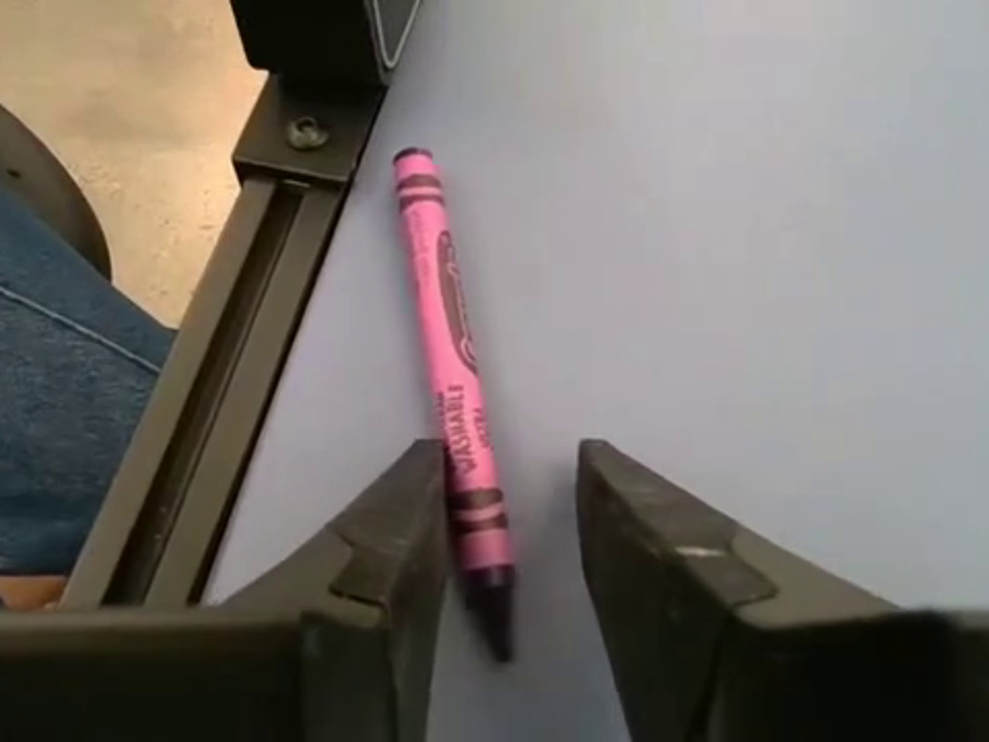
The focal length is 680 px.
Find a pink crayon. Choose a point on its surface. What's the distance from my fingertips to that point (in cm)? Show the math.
Where the fingertips would meet: at (512, 485), depth ≈ 10.9 cm
Pink crayon: at (448, 328), depth ≈ 11.4 cm
Forward = object depth - fingertip depth = 11.4 - 10.9 = 0.5 cm
Right of the fingertips ≈ -1.0 cm
Down from the fingertips ≈ -2.6 cm
Total distance = √(forward² + right² + down²) = √(0.5² + (-1.0)² + (-2.6)²) = 2.8 cm
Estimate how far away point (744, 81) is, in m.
0.15
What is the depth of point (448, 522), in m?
0.10
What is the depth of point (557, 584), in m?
0.10
